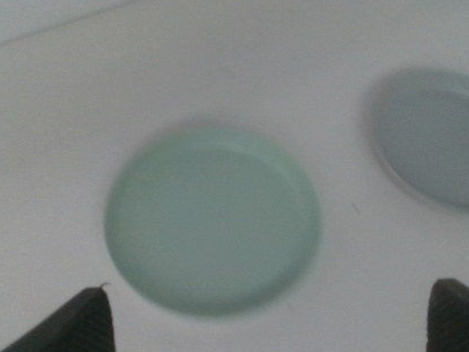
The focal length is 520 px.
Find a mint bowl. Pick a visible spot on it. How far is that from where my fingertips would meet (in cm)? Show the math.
Where the fingertips would meet: pixel (269, 324), depth ≈ 11.9 cm
Mint bowl: pixel (212, 221), depth ≈ 47.9 cm
Ahead = object depth - fingertip depth = 47.9 - 11.9 = 36.0 cm
Right of the fingertips ≈ -4.0 cm
Down from the fingertips ≈ -0.2 cm
Straight-line distance = sqrt(ahead^2 + right^2 + down^2) = sqrt(36.0^2 + (-4.0)^2 + (-0.2)^2) = 36.2 cm
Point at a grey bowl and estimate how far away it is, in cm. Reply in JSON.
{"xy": [453, 138], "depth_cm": 57.3}
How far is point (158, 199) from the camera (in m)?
0.481
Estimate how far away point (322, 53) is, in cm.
62.7
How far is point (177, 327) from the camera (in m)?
0.422
